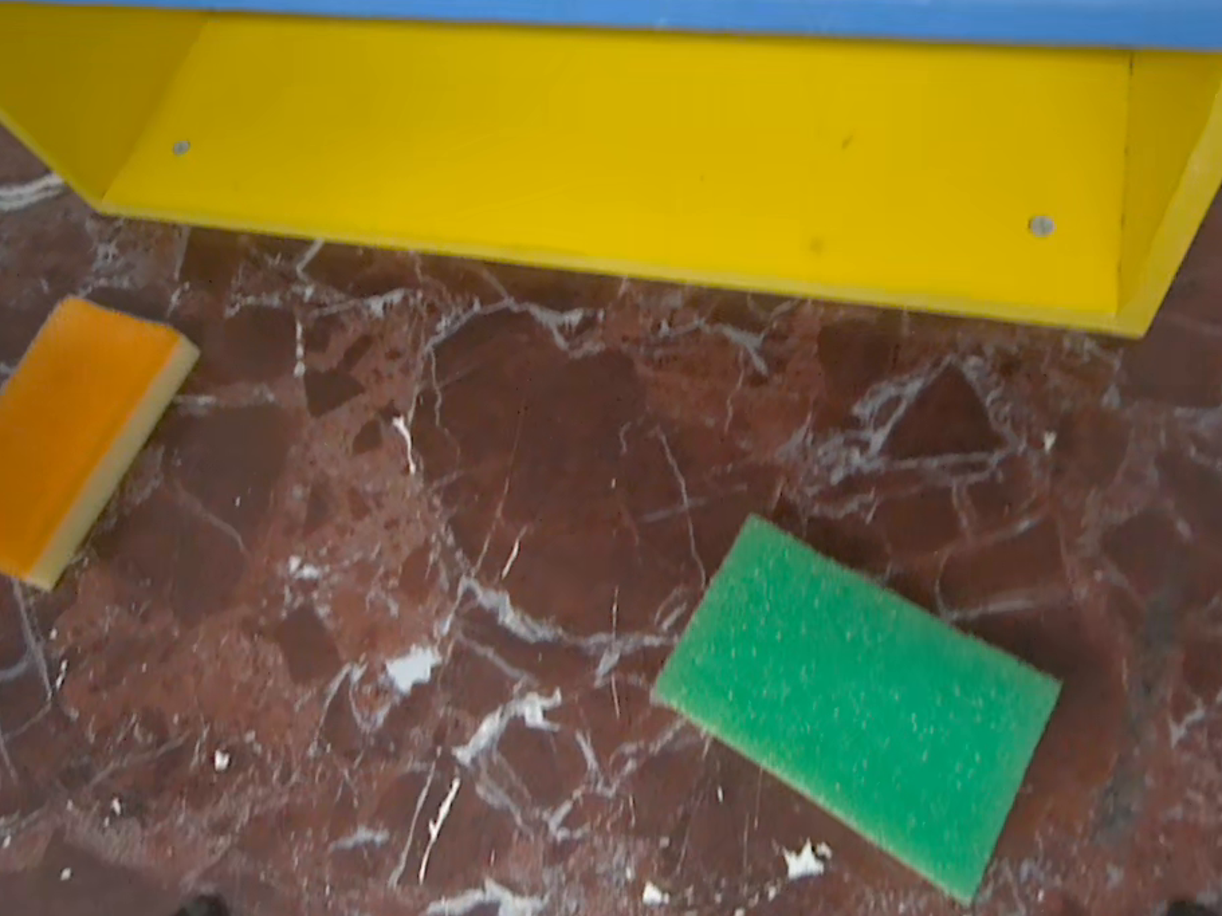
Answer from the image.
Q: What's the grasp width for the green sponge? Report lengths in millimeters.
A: It's about 66mm across.
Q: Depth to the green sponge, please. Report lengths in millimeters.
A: Looks like 291mm.
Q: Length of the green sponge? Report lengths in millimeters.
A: around 112mm
